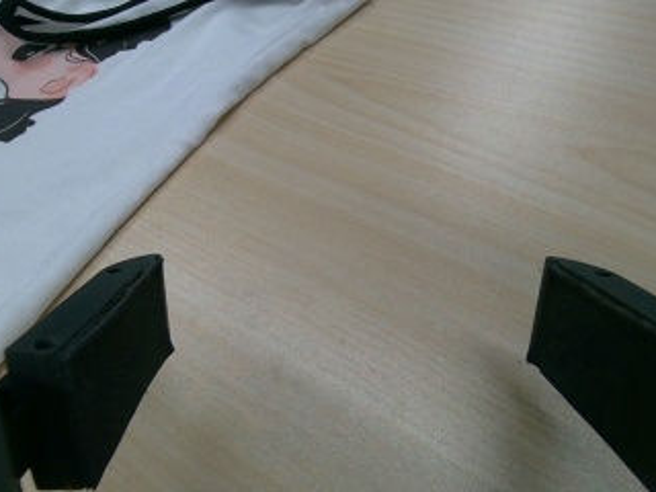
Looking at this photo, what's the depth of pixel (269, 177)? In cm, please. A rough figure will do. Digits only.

16

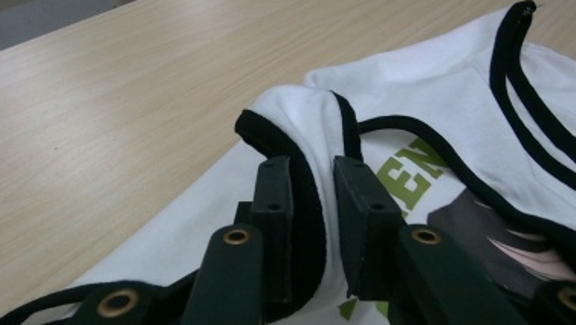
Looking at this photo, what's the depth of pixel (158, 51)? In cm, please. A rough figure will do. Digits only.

26

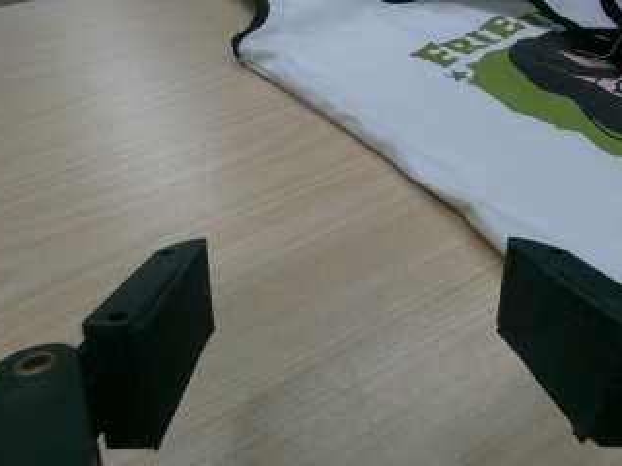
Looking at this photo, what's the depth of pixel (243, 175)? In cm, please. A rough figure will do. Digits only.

19

